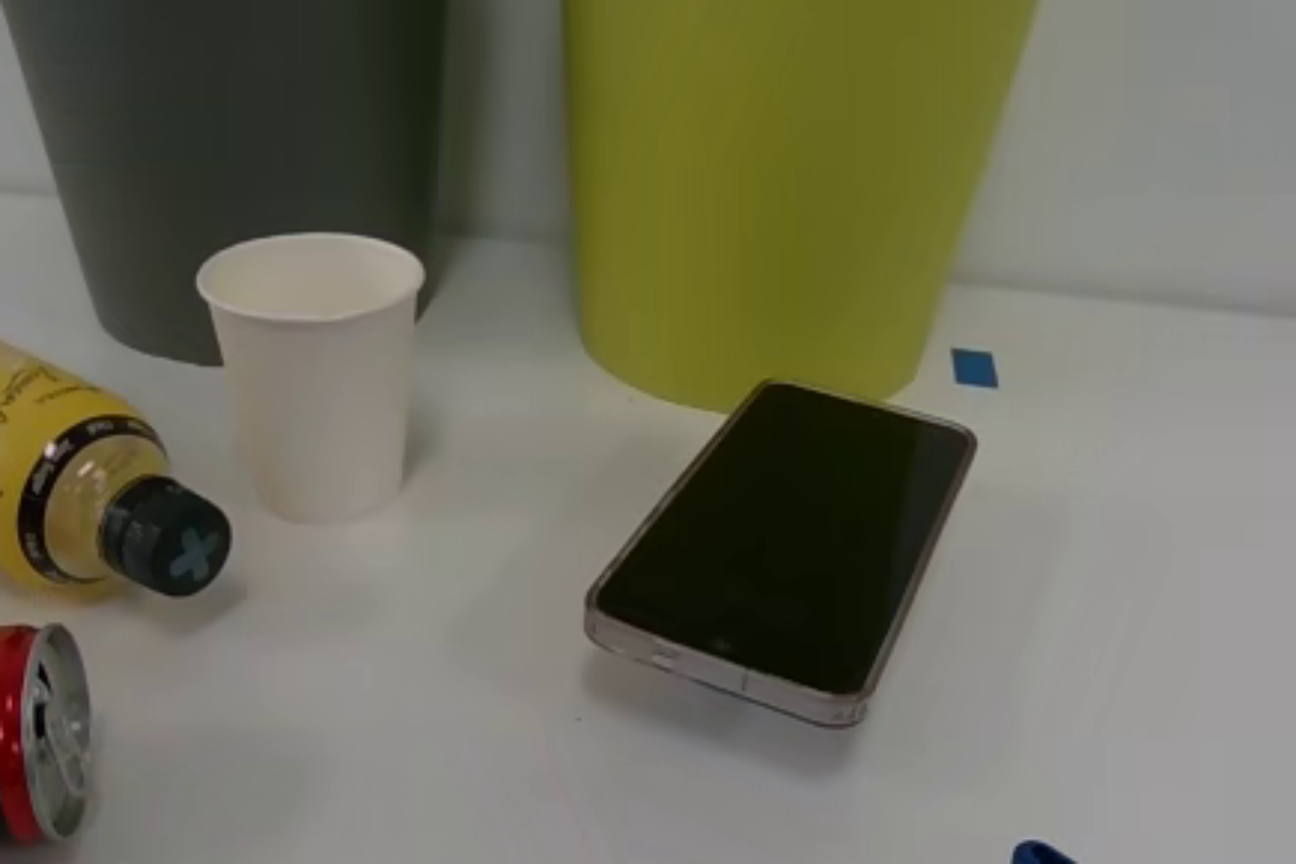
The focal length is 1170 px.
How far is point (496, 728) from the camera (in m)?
0.327
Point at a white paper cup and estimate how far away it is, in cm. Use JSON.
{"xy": [314, 359], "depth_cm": 36.0}
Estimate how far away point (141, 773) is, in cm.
30.8
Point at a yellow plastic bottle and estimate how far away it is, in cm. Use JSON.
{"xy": [22, 466], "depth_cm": 33.2}
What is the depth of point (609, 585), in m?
0.318
